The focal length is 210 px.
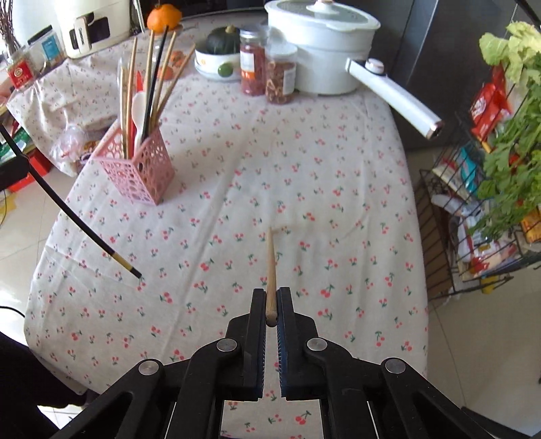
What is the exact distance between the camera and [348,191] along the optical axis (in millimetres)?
370

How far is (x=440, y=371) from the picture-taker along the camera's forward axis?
0.499 meters

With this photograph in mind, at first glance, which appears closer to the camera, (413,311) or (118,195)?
(413,311)

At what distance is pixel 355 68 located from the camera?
1.264 feet

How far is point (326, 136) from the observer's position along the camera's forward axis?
42.5 centimetres

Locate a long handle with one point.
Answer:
(397, 101)

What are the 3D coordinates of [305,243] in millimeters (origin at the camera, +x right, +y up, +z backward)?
(44, -21, -326)

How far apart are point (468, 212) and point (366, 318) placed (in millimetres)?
312

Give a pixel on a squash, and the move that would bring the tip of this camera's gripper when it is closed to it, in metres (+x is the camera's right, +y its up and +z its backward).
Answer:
(220, 51), offset (-0.114, 0.425, -0.314)

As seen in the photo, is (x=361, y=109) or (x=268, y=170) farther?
(x=361, y=109)

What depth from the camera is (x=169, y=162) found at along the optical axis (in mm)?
350

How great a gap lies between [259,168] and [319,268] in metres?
0.181

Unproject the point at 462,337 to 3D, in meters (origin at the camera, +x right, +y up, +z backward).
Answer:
(0.580, -0.336, -0.542)

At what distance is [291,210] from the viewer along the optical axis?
349mm

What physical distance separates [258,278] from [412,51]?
653 millimetres

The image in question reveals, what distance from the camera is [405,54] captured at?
47.2 centimetres

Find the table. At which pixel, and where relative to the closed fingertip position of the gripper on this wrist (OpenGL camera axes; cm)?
(304, 189), offset (4.8, 9.2, -23.8)

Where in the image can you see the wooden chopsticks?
(271, 270)

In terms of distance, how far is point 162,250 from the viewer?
313 millimetres

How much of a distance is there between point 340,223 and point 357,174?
0.103 metres

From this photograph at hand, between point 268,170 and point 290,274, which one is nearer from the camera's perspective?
point 290,274
